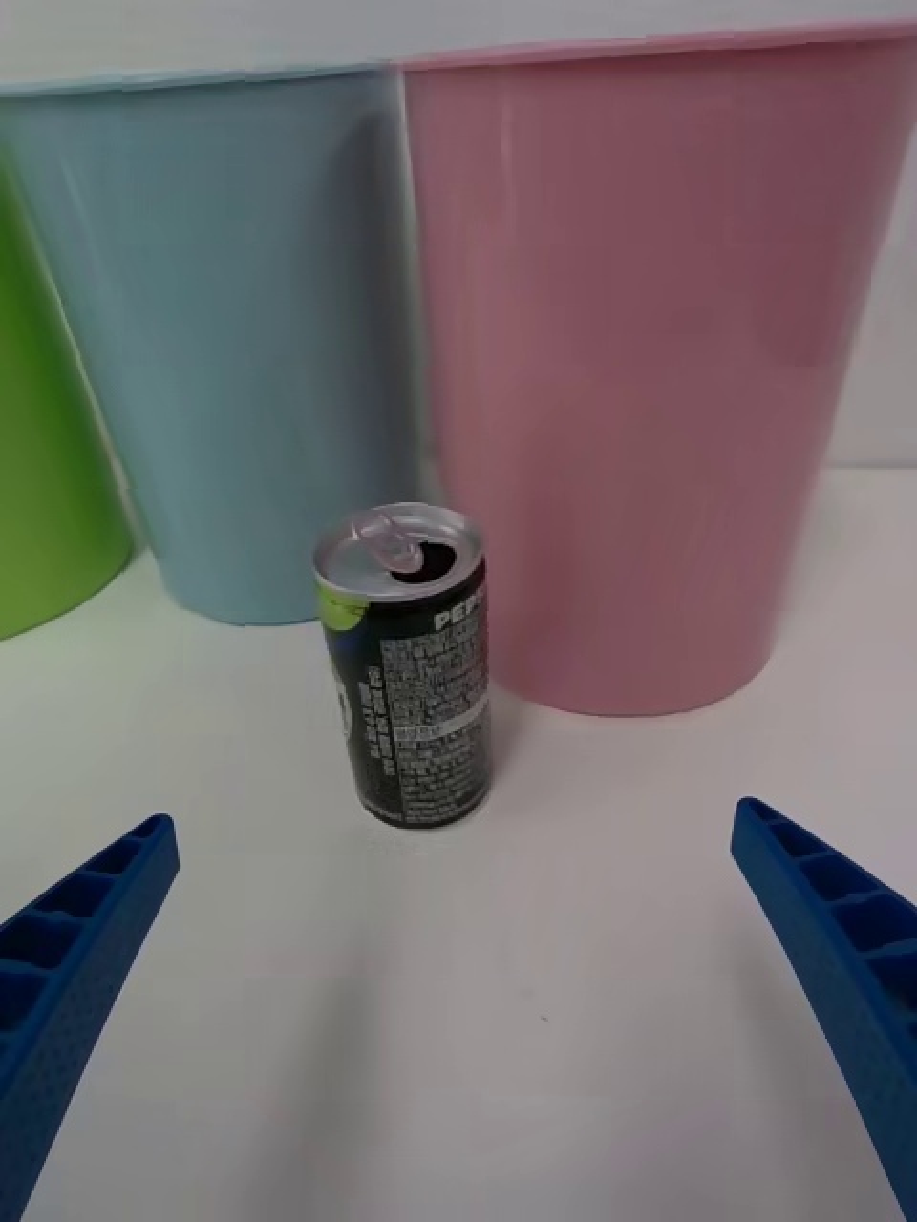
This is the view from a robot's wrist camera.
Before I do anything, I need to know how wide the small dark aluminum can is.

roughly 48 millimeters

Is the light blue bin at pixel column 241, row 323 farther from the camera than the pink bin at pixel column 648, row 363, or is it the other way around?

the light blue bin

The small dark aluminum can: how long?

roughly 112 millimeters

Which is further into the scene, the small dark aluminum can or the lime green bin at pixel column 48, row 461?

the lime green bin

